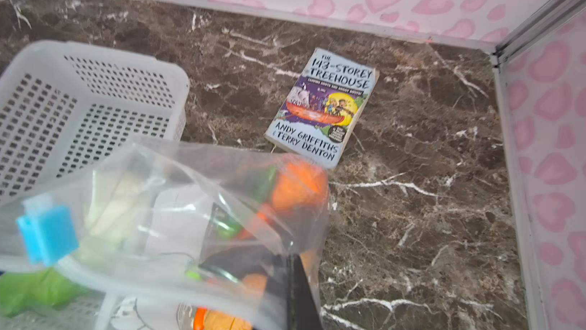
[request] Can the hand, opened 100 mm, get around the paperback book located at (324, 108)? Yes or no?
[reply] No.
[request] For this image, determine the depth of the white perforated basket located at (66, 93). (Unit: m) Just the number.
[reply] 0.415
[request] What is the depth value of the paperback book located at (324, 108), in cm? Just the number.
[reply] 42.2
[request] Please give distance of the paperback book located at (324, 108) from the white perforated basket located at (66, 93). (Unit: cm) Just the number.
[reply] 44.5
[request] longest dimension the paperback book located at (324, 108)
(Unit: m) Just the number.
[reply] 0.193
